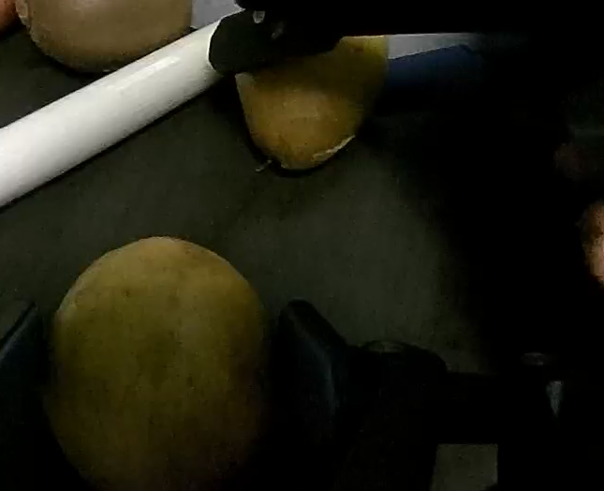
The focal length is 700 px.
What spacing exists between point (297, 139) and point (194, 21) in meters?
0.093

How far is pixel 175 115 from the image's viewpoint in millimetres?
239

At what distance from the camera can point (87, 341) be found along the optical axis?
0.136m

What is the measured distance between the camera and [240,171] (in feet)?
0.755

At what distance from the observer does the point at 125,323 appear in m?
0.136

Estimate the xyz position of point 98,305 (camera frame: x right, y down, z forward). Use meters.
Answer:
(-0.041, 0.013, 0.139)

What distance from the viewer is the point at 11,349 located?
11.5 centimetres

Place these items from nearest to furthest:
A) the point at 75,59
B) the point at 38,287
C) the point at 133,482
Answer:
the point at 133,482
the point at 38,287
the point at 75,59

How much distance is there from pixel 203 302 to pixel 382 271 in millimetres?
88

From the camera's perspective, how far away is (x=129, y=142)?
0.229 meters

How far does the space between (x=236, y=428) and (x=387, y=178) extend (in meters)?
0.126

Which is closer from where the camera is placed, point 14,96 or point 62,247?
point 62,247

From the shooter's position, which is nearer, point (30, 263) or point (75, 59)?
point (30, 263)

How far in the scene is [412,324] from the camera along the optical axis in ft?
0.680

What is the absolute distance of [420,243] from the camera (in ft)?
0.738

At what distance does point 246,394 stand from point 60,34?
14.6 centimetres

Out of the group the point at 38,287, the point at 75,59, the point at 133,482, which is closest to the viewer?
the point at 133,482

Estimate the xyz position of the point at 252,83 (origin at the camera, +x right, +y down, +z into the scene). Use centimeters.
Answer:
(-1.5, -5.0, 21.1)

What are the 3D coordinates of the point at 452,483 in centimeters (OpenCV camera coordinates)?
(4.3, 6.6, 18.1)

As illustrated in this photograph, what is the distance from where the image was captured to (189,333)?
0.137 meters

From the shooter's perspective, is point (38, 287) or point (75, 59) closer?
point (38, 287)

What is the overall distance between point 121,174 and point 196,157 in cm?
2.6

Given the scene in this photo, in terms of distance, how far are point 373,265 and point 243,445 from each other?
93 millimetres
